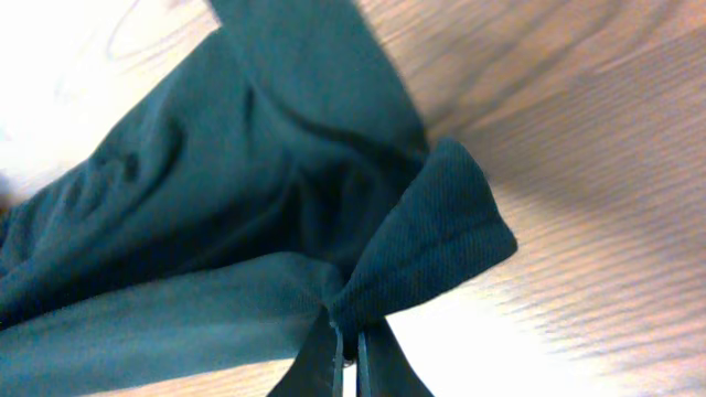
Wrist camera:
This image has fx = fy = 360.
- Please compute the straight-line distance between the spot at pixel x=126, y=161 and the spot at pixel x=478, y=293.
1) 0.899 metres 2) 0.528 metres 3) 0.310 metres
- 3)
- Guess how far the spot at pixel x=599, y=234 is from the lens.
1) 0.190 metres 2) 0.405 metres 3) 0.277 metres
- 1)
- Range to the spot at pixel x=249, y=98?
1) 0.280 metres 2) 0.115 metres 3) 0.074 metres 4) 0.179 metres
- 1)
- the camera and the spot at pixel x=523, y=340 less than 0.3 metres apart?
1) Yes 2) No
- 1)
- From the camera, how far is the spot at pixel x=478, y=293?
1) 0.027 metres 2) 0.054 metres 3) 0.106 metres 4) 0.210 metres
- 4)
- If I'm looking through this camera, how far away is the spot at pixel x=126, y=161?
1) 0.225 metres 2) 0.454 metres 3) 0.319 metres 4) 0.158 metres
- 3)
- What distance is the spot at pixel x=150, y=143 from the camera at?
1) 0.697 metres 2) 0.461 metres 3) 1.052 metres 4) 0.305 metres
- 4)
